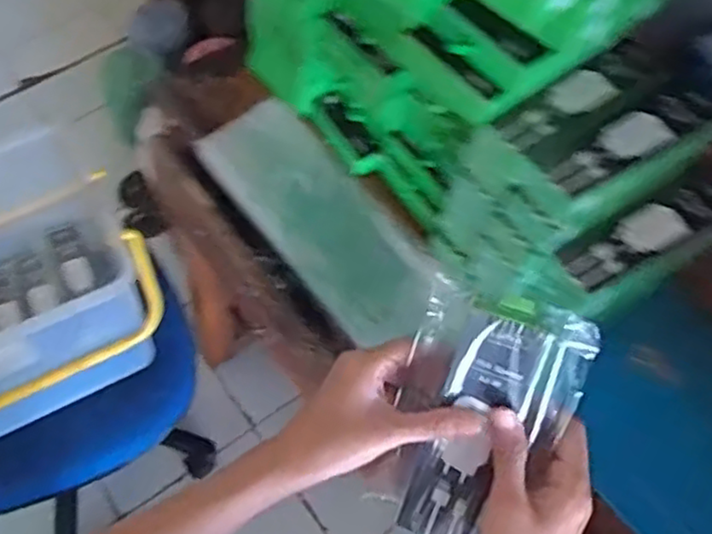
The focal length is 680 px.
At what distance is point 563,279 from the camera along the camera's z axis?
532 millimetres

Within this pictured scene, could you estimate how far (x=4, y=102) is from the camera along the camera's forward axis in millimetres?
1485

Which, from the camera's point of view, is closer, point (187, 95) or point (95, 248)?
point (187, 95)

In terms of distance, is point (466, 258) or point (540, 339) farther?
point (466, 258)

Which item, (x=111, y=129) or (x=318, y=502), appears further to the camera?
(x=111, y=129)

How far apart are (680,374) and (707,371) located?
2.3cm

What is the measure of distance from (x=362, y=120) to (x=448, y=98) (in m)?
0.127

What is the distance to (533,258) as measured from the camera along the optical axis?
1.784 feet

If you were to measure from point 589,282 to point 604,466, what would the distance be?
0.610 ft

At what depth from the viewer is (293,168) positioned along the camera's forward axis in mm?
664

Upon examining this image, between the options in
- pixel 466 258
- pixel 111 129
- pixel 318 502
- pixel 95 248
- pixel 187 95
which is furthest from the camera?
pixel 111 129

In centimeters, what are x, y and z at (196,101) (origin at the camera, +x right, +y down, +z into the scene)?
(-16.3, -16.7, 66.1)

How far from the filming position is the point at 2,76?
5.610ft

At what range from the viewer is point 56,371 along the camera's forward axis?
700mm

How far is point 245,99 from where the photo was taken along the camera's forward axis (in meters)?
0.726

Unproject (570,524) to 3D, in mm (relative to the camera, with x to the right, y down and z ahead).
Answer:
(111, 137, 387)

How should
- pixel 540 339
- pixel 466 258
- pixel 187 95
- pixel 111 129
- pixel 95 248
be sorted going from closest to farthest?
pixel 540 339 < pixel 466 258 < pixel 187 95 < pixel 95 248 < pixel 111 129

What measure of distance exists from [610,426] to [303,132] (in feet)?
1.256

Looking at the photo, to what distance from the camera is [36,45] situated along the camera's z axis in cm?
174.2

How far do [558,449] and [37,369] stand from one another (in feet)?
1.747

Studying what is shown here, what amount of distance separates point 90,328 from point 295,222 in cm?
24.9

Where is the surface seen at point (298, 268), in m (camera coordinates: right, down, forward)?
(-0.058, 0.001, 0.635)

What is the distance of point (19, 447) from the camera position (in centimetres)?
77.0
